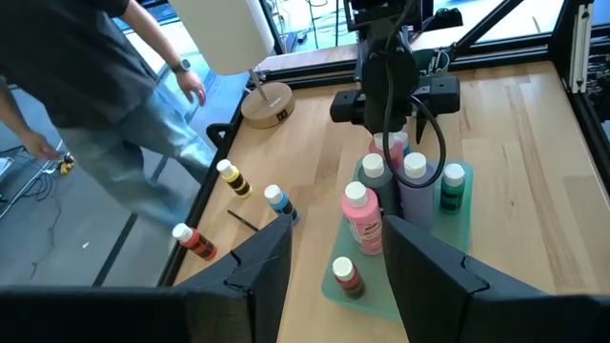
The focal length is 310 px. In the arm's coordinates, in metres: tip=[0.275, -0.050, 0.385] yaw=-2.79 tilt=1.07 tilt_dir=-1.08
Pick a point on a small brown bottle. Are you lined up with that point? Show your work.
Small brown bottle: at (347, 279)
Spot straight below the gripper: below the image
Offset right in the image ≈ -0.037 m
Offset up in the image ≈ 0.103 m
Image right, in the arm's axes = (cos(yaw), sin(yaw)) = (cos(-2.79), sin(-2.79)) = (-0.939, -0.344)
Image up, in the arm's axes = (-sin(yaw), cos(yaw)) = (0.344, -0.939)
Move = offset right * image right + offset up * image up = -0.037 * (-0.939, -0.344) + 0.103 * (0.344, -0.939) = (0.070, -0.084) m
Target = tip + move = (0.275, -0.050) + (0.070, -0.084) = (0.345, -0.134) m
Length of the move = sqrt(0.070^2 + (-0.084)^2) = 0.109 m
Lined up (within 0.02 m)? 0.109 >= 0.02, so no
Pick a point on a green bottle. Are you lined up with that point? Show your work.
Green bottle: at (451, 189)
Spot straight below the gripper: below the image
Offset right in the image ≈ 0.127 m
Offset up in the image ≈ 0.220 m
Image right, in the arm's axes = (cos(yaw), sin(yaw)) = (cos(-2.79), sin(-2.79)) = (-0.939, -0.344)
Image up, in the arm's axes = (-sin(yaw), cos(yaw)) = (0.344, -0.939)
Move = offset right * image right + offset up * image up = 0.127 * (-0.939, -0.344) + 0.220 * (0.344, -0.939) = (-0.044, -0.250) m
Target = tip + move = (0.275, -0.050) + (-0.044, -0.250) = (0.231, -0.300) m
Length of the move = sqrt((-0.044)^2 + (-0.250)^2) = 0.254 m
Lined up (within 0.02 m)? 0.254 >= 0.02, so no
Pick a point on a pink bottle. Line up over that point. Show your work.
Pink bottle: at (362, 221)
Spot straight below the gripper: below the image
Offset right in the image ≈ -0.005 m
Offset up in the image ≈ 0.164 m
Image right, in the arm's axes = (cos(yaw), sin(yaw)) = (cos(-2.79), sin(-2.79)) = (-0.939, -0.344)
Image up, in the arm's axes = (-sin(yaw), cos(yaw)) = (0.344, -0.939)
Move = offset right * image right + offset up * image up = -0.005 * (-0.939, -0.344) + 0.164 * (0.344, -0.939) = (0.061, -0.152) m
Target = tip + move = (0.275, -0.050) + (0.061, -0.152) = (0.336, -0.202) m
Length of the move = sqrt(0.061^2 + (-0.152)^2) = 0.164 m
Lined up already (within 0.02 m)? 0.164 >= 0.02, so no
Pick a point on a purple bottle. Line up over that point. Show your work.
Purple bottle: at (417, 194)
Spot straight below the gripper: below the image
Offset right in the image ≈ 0.073 m
Offset up in the image ≈ 0.191 m
Image right, in the arm's axes = (cos(yaw), sin(yaw)) = (cos(-2.79), sin(-2.79)) = (-0.939, -0.344)
Image up, in the arm's axes = (-sin(yaw), cos(yaw)) = (0.344, -0.939)
Move = offset right * image right + offset up * image up = 0.073 * (-0.939, -0.344) + 0.191 * (0.344, -0.939) = (-0.003, -0.204) m
Target = tip + move = (0.275, -0.050) + (-0.003, -0.204) = (0.272, -0.254) m
Length of the move = sqrt((-0.003)^2 + (-0.204)^2) = 0.204 m
Lined up already (within 0.02 m)? 0.204 >= 0.02, so no
